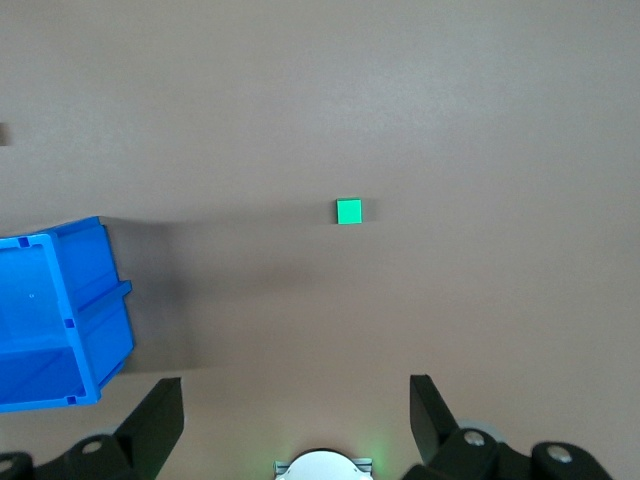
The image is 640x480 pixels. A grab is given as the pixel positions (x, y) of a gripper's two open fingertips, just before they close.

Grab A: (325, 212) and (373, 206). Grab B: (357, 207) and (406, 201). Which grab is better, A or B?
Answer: A

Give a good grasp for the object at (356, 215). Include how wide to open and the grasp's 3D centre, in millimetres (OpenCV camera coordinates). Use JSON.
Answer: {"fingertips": [[332, 210], [366, 209]], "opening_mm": 53, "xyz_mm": [42, -49, 605]}

